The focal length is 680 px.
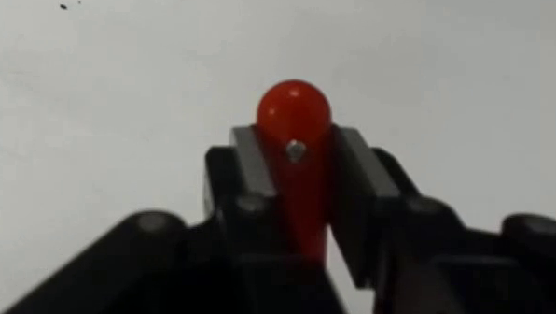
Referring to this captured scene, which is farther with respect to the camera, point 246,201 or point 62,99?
point 62,99

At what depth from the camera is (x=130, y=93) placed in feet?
0.924

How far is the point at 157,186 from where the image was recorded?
0.267 meters

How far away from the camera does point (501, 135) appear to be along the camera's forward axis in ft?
0.937

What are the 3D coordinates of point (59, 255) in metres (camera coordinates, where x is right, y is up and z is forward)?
(-0.083, -0.038, 0.255)

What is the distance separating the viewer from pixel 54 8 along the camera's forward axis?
295mm

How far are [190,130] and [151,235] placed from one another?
0.165 metres

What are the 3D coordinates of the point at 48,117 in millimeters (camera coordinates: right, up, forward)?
(-95, 16, 275)

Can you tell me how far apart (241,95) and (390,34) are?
0.070 metres

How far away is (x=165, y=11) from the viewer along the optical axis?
298mm

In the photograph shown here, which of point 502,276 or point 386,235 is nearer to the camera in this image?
point 502,276

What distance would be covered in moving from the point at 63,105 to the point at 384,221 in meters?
0.180

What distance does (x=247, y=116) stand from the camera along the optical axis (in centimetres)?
28.1

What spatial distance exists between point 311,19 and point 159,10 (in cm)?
6.7

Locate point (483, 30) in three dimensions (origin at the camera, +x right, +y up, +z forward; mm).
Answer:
(85, 54, 303)

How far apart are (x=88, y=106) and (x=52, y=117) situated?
0.61 inches

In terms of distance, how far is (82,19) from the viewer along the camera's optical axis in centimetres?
29.4

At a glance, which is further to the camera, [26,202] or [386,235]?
[26,202]

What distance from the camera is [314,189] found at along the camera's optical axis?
0.550 feet

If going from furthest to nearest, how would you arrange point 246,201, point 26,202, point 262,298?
1. point 26,202
2. point 246,201
3. point 262,298

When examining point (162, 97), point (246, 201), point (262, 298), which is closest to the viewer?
point (262, 298)

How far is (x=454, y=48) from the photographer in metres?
0.299

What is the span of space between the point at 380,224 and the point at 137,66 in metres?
0.173
